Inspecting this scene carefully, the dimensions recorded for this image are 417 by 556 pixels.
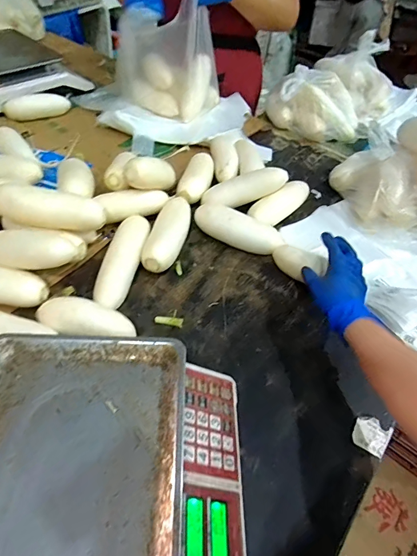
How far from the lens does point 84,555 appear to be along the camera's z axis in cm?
33.7

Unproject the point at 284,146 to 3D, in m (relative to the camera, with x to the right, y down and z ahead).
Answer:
(0.206, -0.357, 1.007)

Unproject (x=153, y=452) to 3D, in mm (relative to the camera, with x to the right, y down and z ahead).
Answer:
(-59, 185, 397)

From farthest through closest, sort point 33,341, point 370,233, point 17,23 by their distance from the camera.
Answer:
point 17,23, point 370,233, point 33,341

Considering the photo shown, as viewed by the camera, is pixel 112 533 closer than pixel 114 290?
Yes

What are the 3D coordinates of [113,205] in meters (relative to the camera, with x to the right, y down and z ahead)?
(-0.180, -0.138, 0.694)

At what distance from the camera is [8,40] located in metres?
1.08

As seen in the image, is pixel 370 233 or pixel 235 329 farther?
pixel 370 233

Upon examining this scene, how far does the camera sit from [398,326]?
62.3 cm

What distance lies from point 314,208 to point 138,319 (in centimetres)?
49.0

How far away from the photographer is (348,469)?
1.619 ft

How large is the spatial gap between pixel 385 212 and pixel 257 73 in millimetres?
704

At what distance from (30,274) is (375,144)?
78.9 cm

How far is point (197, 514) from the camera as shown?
399 millimetres

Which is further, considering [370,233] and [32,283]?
[370,233]

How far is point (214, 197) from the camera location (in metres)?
0.78

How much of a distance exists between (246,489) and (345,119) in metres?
0.95

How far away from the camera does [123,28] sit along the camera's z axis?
0.94 metres

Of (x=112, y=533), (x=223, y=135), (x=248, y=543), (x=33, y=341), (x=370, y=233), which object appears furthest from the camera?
(x=223, y=135)

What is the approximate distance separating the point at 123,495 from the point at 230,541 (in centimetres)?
13.3

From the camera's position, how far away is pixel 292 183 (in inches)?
31.06

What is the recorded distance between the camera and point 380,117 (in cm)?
109.8

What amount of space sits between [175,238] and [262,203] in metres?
0.22
